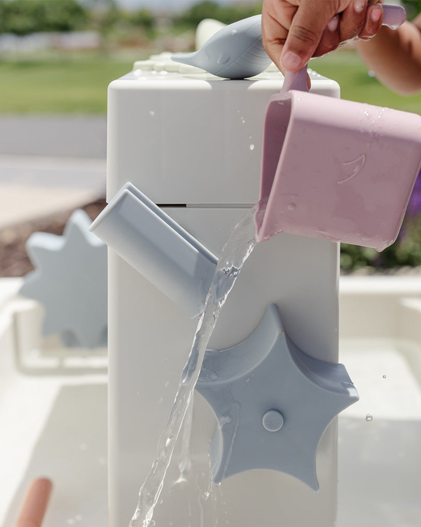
1. Verify: width of the gray star-shaped water wheel seen at column 271, row 403 > 180 millimeters? Answer yes or no.
no
2. Give the depth of the gray star-shaped water wheel seen at column 271, row 403 relative to the camera. [millimeters]
530 millimeters
3. how long is the thing, the pink cup handle seen at column 300, row 75
[millimeters]
81 millimeters
